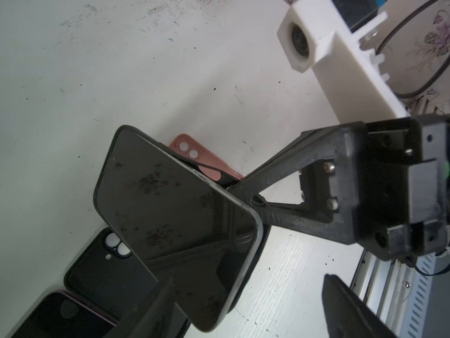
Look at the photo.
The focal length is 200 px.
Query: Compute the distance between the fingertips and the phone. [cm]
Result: ~6.0 centimetres.
